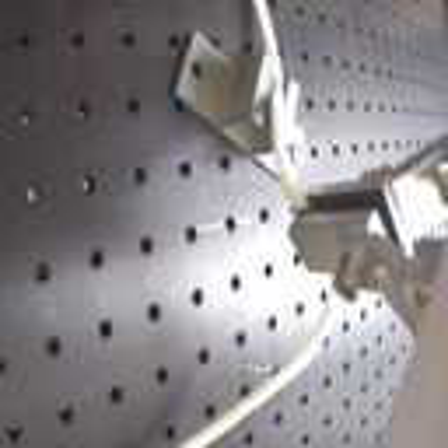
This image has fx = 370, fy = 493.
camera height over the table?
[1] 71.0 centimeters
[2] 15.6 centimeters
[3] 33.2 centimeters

2

